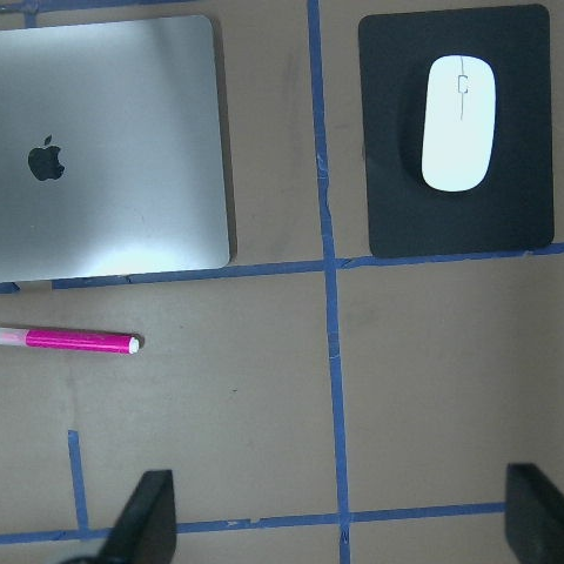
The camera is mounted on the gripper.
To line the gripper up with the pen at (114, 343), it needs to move 172 millimeters left.
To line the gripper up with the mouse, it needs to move 120 millimeters right.
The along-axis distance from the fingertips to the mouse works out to 308 millimeters.
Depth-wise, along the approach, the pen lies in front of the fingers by 310 millimeters.
